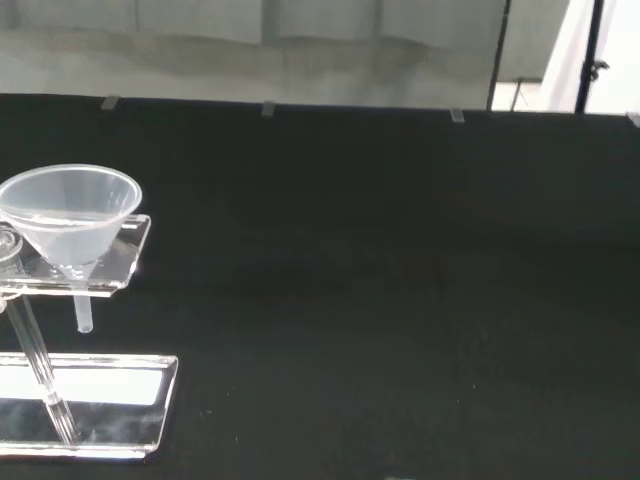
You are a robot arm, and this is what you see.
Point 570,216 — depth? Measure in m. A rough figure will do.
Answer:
~0.77 m
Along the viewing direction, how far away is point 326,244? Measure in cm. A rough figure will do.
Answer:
~71 cm
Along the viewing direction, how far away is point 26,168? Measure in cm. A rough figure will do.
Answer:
~82 cm
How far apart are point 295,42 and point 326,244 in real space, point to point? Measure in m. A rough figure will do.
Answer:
~0.67 m
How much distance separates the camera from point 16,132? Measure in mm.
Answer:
~888 mm
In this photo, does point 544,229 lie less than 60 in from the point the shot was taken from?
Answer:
Yep
